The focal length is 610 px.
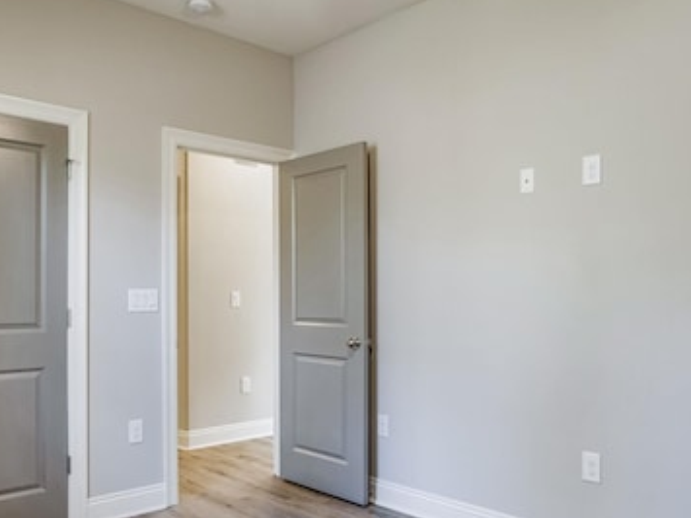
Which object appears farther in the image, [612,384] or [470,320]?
[470,320]

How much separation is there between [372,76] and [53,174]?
188 centimetres

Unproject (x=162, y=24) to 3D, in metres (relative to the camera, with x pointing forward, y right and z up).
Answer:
(3.66, -1.06, 1.34)

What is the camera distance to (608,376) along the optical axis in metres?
2.65

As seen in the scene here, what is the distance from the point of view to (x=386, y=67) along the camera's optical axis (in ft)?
12.1

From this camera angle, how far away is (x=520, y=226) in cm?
299

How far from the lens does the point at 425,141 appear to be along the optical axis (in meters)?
3.46

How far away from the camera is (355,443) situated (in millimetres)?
3521

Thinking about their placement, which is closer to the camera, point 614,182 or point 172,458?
point 614,182

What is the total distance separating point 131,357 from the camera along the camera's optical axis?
132 inches

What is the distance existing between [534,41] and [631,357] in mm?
1531

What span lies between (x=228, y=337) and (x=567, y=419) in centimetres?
308

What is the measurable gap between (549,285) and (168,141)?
2260mm

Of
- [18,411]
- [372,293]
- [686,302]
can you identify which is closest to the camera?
[686,302]

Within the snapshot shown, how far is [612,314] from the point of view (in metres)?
2.65

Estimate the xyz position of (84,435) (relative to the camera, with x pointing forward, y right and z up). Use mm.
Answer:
(3151, -1383, -936)

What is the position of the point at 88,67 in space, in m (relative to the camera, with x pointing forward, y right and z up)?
(3.34, -1.37, 1.01)

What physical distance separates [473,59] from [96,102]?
6.58 feet

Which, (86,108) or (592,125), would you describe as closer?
(592,125)

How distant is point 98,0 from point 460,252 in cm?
236

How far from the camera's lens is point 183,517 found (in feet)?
10.8

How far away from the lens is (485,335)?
10.1ft

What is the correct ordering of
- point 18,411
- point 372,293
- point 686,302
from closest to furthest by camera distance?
point 686,302 < point 18,411 < point 372,293
